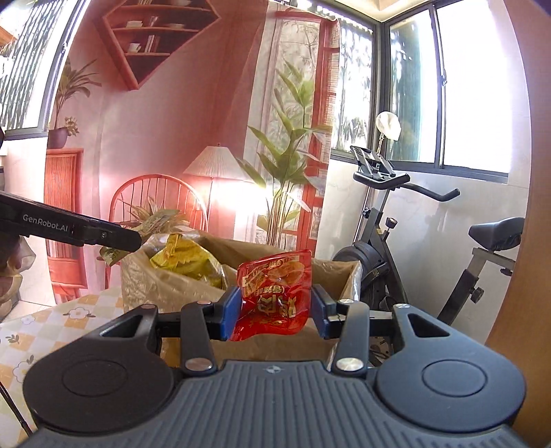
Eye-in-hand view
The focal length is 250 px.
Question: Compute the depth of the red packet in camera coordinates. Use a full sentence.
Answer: Along the camera's viewing axis, the red packet is 0.129 metres out.

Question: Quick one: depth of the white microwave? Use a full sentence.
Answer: I can't answer that: there isn't a white microwave in the photo.

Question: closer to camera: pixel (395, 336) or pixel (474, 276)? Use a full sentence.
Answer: Measured from the camera, the closer of pixel (395, 336) and pixel (474, 276) is pixel (395, 336).

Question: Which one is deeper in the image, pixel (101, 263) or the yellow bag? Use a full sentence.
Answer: As for the yellow bag and pixel (101, 263), the farther away is pixel (101, 263).

